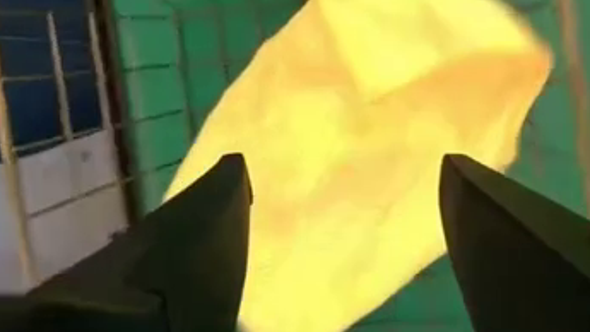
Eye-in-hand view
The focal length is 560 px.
1. how far ahead of the gripper tips is the bright yellow fuzzy microfiber cloth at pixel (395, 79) along its axis
Report lengths in m.
About 0.111 meters.
2. aligned with the bright yellow fuzzy microfiber cloth within 0.02 meters? (yes/no)
No.
